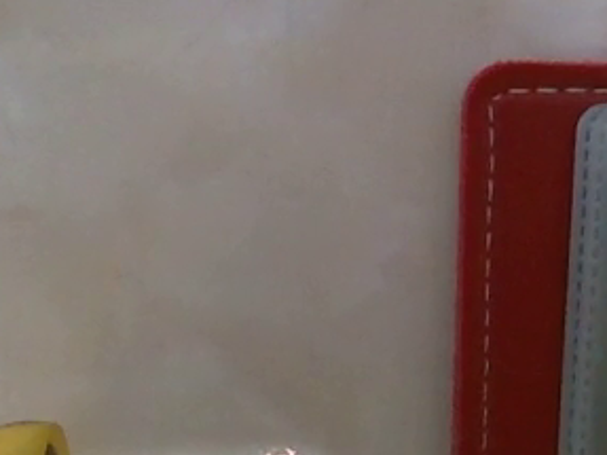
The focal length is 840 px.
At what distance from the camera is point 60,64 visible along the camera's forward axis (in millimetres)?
98

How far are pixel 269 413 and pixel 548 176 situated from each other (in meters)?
0.04

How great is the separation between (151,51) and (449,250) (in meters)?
0.04

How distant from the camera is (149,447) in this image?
0.11 m

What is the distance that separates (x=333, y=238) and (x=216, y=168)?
0.02 m

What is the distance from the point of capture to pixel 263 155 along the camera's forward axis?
3.85 inches

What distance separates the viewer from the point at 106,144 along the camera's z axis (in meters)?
0.10

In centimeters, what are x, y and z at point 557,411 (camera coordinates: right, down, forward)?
(3.0, 2.2, 9.9)

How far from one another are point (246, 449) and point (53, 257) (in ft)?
0.11

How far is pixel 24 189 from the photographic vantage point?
0.10 metres

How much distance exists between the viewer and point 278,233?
0.328 ft

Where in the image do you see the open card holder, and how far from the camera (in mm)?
[512, 286], 96 mm

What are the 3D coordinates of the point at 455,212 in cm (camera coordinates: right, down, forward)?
(1.8, -0.2, 9.7)

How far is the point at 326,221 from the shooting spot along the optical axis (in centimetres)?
9.9

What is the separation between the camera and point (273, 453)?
0.350 feet
